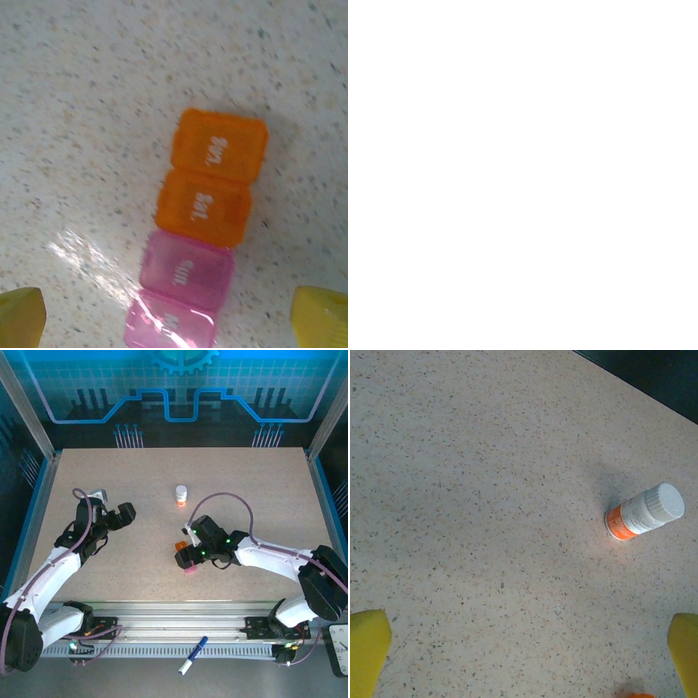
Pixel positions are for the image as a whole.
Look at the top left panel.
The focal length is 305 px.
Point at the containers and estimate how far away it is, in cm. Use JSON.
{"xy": [196, 243], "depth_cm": 13.5}
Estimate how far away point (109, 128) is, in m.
0.175
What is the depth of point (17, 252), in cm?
18.6
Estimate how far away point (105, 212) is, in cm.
17.2
